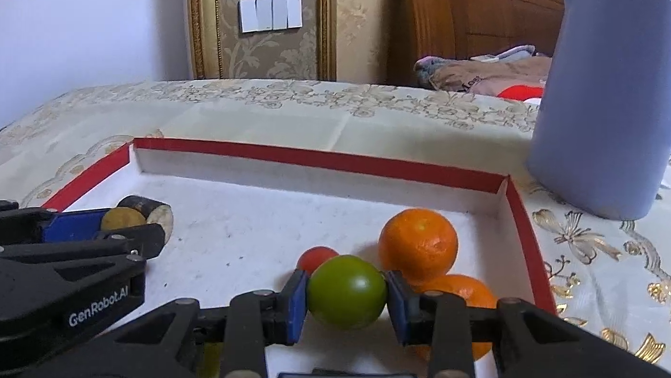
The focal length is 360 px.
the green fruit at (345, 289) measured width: 29 mm
